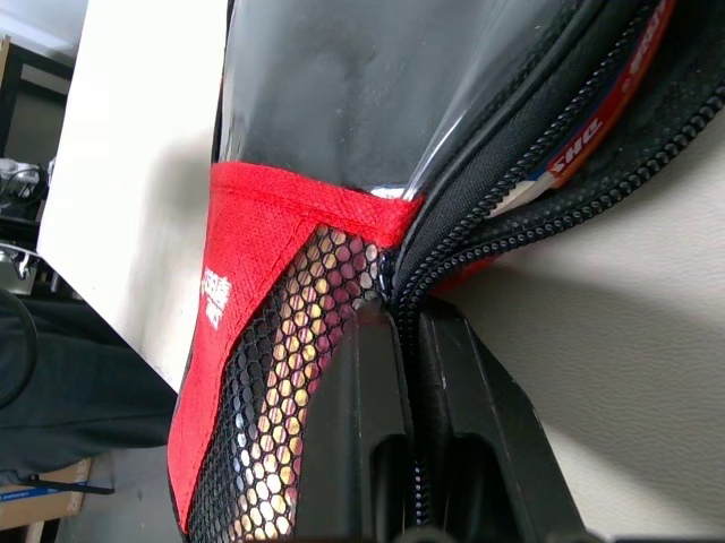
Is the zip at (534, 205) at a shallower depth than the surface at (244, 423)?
yep

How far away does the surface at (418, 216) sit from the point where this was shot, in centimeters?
~8.2 centimeters

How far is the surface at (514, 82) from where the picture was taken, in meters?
~0.072 meters

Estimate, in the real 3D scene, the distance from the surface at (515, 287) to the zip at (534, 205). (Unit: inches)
~1.2 inches

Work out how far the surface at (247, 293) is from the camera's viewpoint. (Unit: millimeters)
~116 millimeters

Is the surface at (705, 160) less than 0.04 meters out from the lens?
nope

